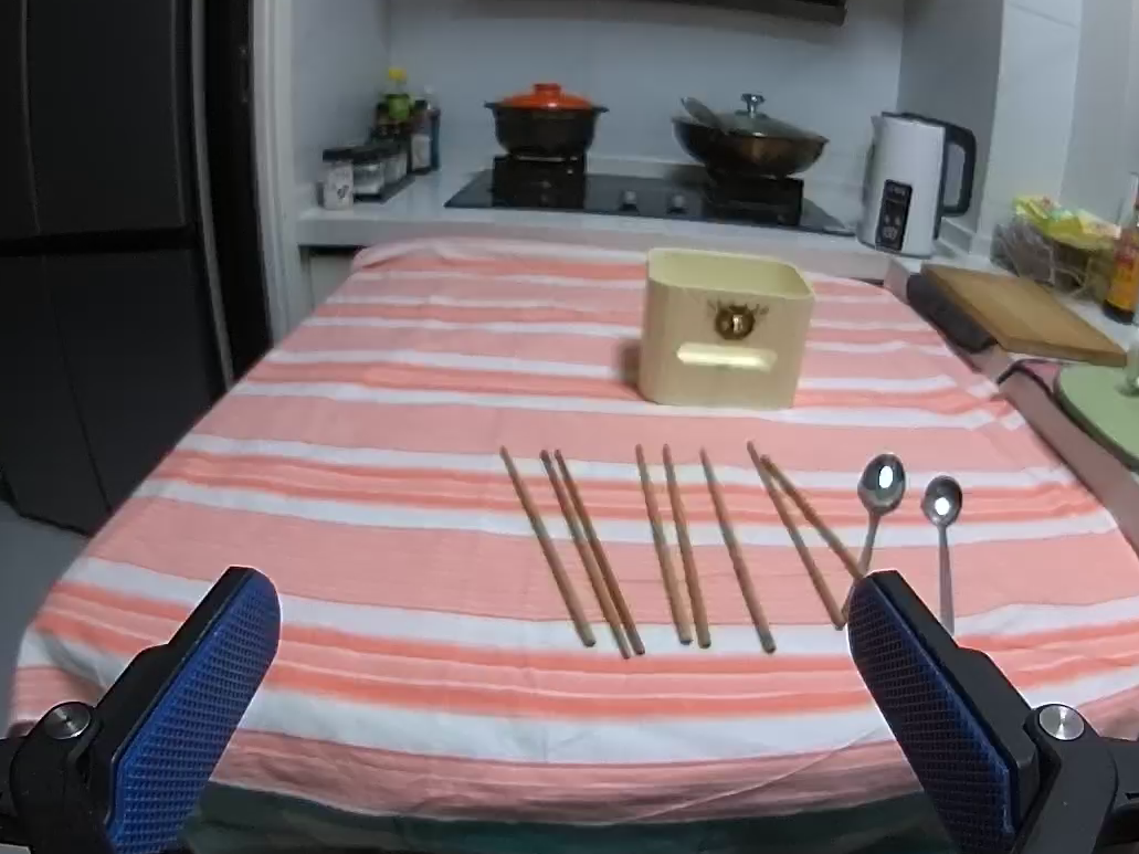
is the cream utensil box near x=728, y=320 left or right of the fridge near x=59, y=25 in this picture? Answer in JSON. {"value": "right"}
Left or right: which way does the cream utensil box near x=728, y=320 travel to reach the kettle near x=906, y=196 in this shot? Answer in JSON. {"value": "right"}
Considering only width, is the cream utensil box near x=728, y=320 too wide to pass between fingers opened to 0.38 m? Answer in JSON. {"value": false}
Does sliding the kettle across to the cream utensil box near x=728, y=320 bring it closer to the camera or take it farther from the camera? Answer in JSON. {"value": "closer"}
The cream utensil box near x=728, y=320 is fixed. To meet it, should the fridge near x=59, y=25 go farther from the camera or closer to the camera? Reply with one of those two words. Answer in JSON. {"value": "closer"}
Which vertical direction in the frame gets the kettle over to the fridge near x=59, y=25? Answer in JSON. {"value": "up"}
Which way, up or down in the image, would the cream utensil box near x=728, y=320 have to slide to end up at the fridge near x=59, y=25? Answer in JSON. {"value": "up"}
